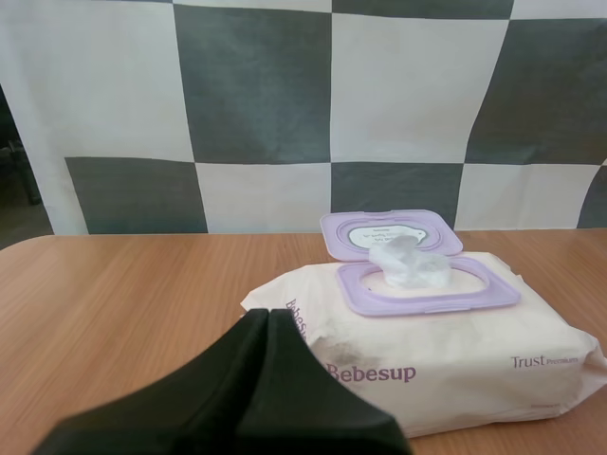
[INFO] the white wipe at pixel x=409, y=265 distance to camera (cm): 24.6
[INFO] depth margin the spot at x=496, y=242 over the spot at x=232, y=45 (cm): 5.7
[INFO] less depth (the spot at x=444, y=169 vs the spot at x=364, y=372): spot at x=364, y=372
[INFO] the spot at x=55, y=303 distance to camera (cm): 33.3
